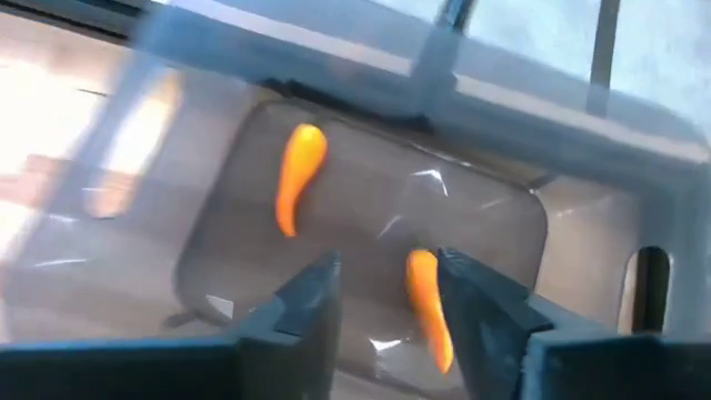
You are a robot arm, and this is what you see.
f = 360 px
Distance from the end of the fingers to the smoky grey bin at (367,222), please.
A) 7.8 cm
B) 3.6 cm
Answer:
A)
